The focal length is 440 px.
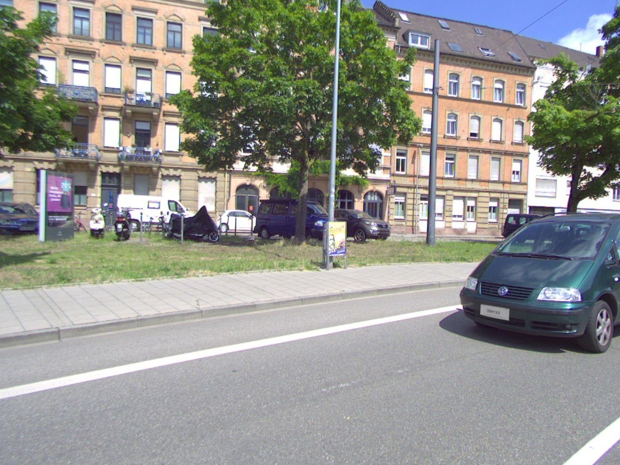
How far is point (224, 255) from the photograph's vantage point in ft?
45.0

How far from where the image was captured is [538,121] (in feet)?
64.4

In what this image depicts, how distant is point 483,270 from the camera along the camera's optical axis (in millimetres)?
6340

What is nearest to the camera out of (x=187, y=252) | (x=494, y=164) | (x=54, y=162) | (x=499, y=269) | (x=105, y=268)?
(x=499, y=269)

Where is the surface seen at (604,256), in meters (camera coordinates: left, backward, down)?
(-3.76, -5.62, 0.30)

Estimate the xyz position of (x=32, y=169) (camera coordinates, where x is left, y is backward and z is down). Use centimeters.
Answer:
(1800, -2809, -393)

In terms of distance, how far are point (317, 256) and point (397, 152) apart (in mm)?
28714

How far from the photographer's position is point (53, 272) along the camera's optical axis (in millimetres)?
9209

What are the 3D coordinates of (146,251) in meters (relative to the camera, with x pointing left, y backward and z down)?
(5.08, -13.56, 0.57)

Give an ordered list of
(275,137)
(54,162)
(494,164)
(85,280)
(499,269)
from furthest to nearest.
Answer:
(494,164) > (54,162) > (275,137) > (85,280) > (499,269)

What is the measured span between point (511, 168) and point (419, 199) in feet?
31.5

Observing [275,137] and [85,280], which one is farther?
[275,137]

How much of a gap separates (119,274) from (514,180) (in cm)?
3776

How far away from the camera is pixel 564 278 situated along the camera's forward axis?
5.44 meters

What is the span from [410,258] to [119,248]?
378 inches

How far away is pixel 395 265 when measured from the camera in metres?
12.9

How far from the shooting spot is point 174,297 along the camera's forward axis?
755 centimetres

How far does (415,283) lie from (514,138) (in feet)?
113

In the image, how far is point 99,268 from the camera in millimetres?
9769

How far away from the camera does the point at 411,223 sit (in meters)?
36.3

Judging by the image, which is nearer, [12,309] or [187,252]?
[12,309]

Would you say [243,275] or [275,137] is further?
[275,137]

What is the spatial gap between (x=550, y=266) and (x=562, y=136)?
1620 cm
